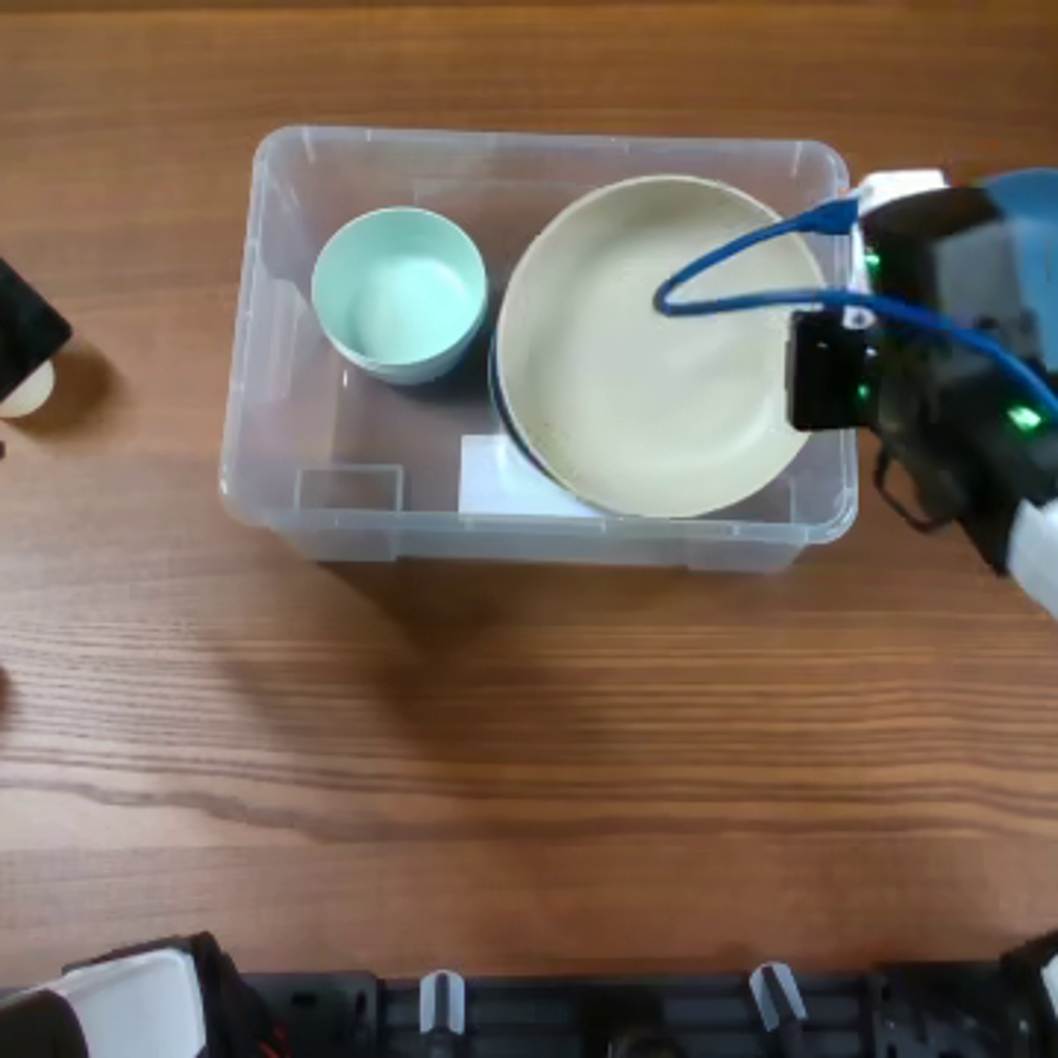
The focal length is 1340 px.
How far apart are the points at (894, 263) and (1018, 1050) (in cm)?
42.2
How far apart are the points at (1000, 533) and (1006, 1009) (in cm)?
29.9
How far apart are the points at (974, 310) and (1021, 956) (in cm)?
34.7
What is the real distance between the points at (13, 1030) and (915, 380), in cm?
45.1
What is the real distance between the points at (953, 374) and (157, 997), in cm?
47.0
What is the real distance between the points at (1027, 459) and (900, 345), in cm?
9.8
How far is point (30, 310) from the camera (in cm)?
62.2
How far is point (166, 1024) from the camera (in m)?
0.643
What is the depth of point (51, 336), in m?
0.626
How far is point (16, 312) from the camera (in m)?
0.621
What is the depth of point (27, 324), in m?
0.622
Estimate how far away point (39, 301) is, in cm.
62.3
